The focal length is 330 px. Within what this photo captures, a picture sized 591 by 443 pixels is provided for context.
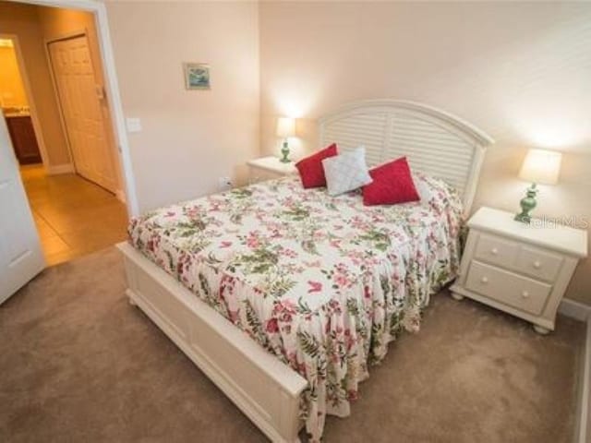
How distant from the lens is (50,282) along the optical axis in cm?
264

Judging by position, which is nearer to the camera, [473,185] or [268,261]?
[268,261]

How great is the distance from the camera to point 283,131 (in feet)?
12.2

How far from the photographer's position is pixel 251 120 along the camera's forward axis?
13.6ft

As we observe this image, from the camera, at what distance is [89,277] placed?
273cm

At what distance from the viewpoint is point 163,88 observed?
10.6ft

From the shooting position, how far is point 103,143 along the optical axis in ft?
14.3

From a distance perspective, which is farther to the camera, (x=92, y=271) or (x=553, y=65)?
(x=92, y=271)

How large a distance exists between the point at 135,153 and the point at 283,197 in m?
1.63

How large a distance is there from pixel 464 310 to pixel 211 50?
343cm

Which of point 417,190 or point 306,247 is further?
point 417,190

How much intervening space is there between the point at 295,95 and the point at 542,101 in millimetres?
2321

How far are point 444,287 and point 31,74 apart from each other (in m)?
6.00

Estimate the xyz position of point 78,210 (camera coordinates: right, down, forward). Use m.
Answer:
(-2.62, -0.13, 3.99)

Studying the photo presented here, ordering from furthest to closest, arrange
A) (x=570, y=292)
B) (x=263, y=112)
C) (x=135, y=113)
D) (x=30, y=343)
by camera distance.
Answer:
(x=263, y=112) > (x=135, y=113) > (x=570, y=292) > (x=30, y=343)

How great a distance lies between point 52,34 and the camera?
4441 mm

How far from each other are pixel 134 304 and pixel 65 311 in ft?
1.56

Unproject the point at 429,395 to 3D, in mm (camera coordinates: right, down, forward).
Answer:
(728, 943, 1796)

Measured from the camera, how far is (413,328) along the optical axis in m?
2.07

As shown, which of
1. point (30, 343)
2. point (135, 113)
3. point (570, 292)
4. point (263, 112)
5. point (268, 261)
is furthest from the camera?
point (263, 112)

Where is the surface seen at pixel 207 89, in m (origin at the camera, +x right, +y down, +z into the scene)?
(-0.95, -1.42, 3.58)

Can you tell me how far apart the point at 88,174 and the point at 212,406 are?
4.62 m

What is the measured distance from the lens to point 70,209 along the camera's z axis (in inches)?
158
